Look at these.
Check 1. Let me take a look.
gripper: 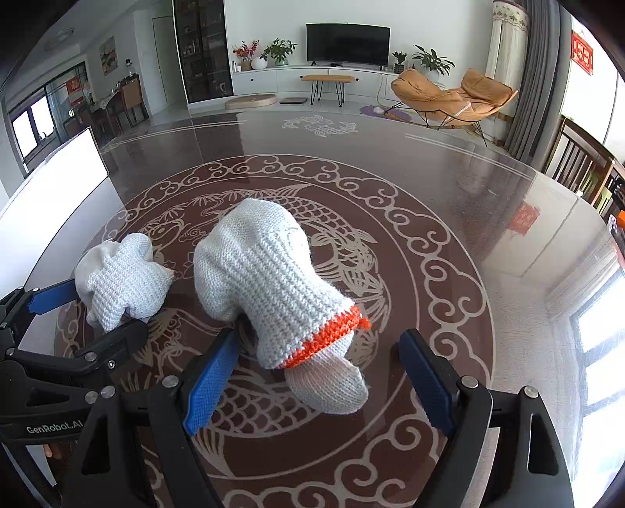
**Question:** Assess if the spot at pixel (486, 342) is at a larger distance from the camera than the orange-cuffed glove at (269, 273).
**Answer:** Yes.

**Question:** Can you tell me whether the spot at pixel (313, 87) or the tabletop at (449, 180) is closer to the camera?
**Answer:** The tabletop at (449, 180).

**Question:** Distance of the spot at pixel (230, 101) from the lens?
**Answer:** Approximately 2075 mm.

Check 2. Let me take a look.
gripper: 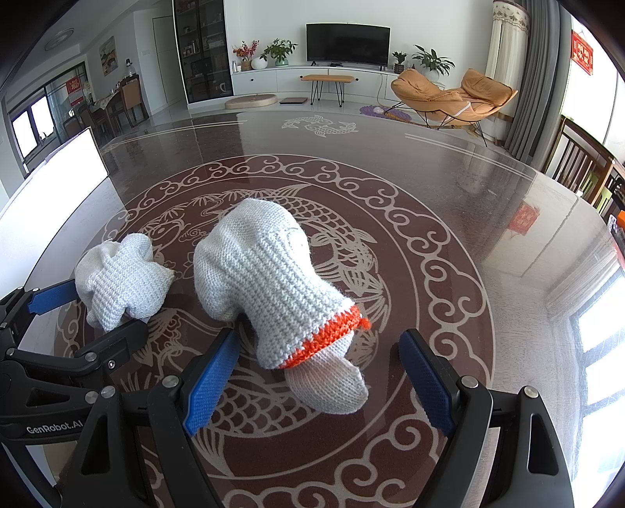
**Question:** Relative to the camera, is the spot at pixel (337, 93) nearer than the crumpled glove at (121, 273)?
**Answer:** No.

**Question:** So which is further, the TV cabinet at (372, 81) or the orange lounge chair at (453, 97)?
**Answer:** The TV cabinet.

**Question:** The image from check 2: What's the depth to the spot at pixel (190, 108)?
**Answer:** Approximately 2403 mm.

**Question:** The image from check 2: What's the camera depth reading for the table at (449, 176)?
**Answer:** Approximately 215 mm.

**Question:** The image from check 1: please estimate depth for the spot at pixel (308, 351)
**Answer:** Approximately 76 mm.

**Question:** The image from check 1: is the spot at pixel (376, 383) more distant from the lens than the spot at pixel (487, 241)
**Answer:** No.

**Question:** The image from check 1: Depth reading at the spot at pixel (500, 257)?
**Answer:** Approximately 148 mm.

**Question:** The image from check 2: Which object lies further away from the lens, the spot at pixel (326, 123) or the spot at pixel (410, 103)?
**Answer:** The spot at pixel (410, 103).

